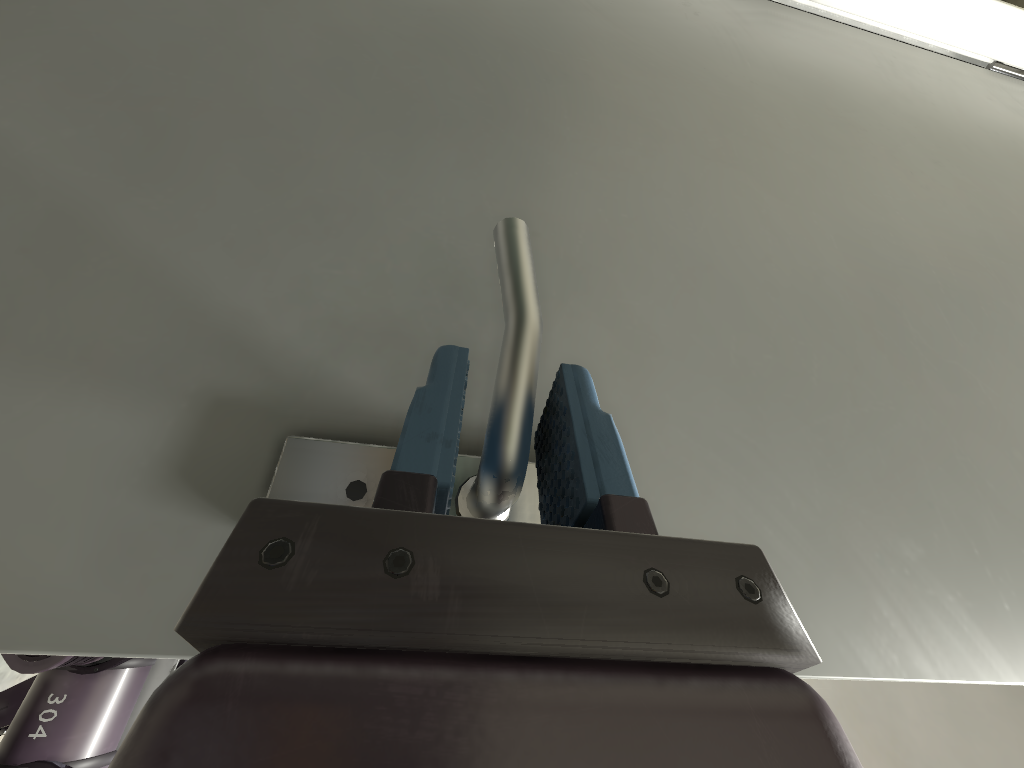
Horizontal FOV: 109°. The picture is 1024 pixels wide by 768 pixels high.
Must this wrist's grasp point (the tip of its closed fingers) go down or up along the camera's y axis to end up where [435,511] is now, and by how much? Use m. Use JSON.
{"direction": "down", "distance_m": 0.024}

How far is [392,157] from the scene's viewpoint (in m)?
0.252

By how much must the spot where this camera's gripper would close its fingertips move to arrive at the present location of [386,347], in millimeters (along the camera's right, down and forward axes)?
(-64, -24, 62)

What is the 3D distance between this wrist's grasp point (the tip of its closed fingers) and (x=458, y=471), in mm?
56

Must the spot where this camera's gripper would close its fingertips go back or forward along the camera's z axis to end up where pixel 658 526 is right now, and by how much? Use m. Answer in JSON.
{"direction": "forward", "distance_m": 0.049}

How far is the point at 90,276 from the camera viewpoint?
180 mm

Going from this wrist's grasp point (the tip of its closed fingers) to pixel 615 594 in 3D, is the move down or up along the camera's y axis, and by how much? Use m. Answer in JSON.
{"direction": "down", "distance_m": 0.030}

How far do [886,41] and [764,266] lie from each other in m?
0.612

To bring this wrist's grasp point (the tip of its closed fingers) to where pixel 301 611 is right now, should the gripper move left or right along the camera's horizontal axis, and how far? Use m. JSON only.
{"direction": "left", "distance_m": 0.026}

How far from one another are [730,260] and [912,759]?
6.413 ft

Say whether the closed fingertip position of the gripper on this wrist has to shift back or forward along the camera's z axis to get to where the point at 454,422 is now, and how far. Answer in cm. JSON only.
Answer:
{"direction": "back", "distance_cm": 4.0}

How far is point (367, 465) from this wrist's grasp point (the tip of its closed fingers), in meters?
0.076

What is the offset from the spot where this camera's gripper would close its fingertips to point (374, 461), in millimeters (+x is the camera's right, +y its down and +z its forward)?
(-59, 30, 32)

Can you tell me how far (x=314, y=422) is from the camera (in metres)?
0.171

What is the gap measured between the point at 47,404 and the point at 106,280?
6.5 centimetres

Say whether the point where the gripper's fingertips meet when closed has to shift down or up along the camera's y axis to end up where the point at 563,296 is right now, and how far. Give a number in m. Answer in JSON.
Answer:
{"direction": "up", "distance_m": 0.059}

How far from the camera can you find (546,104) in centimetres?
31.3

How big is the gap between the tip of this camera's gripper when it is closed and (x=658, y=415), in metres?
0.114

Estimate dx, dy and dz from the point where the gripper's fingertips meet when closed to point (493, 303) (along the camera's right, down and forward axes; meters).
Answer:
(-0.009, -0.052, 0.086)

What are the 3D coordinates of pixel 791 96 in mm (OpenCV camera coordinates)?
(309, -318, 406)
